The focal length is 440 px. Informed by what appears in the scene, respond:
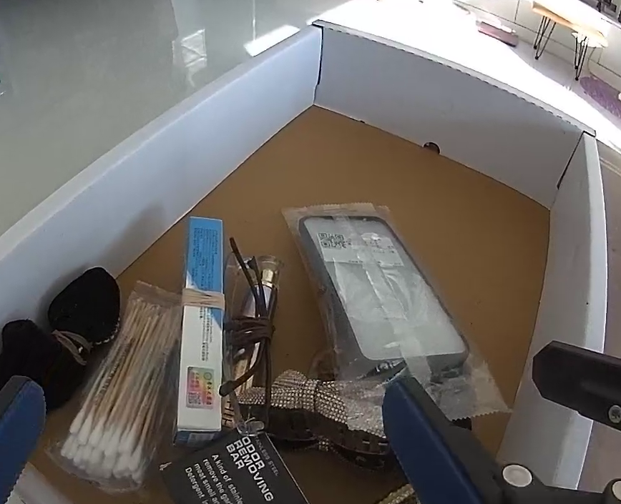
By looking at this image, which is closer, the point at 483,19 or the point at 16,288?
the point at 16,288

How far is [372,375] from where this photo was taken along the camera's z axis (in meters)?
0.214

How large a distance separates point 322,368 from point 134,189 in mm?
164

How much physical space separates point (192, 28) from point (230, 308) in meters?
2.003

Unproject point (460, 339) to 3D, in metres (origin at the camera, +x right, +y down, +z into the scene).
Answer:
(0.088, 0.049, 0.243)

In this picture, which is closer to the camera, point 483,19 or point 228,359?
point 228,359

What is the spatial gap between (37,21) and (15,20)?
0.228 metres

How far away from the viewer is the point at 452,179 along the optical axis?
40.6 centimetres

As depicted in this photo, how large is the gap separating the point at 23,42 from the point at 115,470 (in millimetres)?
2434

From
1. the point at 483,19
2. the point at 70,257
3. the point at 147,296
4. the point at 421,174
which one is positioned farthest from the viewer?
the point at 483,19

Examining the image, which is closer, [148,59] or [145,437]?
[145,437]

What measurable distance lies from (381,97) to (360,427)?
33.7 cm

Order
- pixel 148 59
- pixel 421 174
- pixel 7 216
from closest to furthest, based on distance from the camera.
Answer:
pixel 421 174
pixel 7 216
pixel 148 59

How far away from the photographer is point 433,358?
0.750ft

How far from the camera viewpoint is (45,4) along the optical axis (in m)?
2.217

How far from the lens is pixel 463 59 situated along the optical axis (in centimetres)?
189.9

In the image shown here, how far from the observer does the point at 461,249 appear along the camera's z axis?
13.69 inches

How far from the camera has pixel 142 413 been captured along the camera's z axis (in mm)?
222

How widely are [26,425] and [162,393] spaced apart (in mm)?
158

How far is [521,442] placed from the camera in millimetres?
212

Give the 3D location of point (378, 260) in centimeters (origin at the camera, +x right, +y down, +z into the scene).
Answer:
(4.6, 0.6, 29.6)

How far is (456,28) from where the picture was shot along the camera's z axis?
2.216 m

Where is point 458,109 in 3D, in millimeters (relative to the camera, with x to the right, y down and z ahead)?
(147, -134, 396)
